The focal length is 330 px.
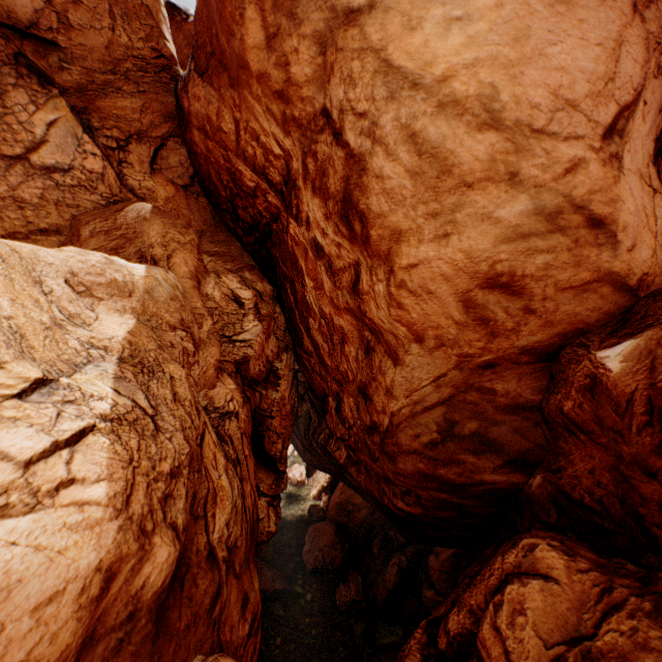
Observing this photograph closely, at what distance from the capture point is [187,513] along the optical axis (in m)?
6.39

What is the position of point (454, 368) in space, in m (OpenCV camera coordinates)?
(3.85, 1.18, 10.31)

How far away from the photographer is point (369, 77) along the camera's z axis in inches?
328

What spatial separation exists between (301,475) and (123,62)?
36.0 meters

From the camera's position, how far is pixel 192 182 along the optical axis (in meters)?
17.2

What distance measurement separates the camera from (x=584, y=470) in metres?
9.23

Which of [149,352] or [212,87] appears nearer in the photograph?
[149,352]

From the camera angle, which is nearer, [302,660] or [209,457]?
[209,457]

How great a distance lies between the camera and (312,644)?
66.3ft

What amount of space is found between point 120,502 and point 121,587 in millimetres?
1104

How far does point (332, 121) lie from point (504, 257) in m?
6.17

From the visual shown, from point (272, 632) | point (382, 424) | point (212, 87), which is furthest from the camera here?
point (272, 632)

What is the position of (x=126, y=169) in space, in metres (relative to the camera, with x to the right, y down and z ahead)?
(-8.65, -6.85, 14.01)

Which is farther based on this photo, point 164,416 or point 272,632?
point 272,632

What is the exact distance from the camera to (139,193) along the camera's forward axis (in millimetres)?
14188

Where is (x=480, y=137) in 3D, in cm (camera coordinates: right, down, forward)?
(352, -457, 779)

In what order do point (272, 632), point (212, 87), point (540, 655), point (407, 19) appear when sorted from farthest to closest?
point (272, 632) > point (212, 87) > point (407, 19) > point (540, 655)

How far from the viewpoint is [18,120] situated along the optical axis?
1095 centimetres

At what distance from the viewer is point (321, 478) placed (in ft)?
111

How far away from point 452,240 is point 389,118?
11.3ft

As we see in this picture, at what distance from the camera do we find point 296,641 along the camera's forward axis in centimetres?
2030

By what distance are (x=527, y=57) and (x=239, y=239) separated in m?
13.9

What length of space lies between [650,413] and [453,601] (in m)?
7.91
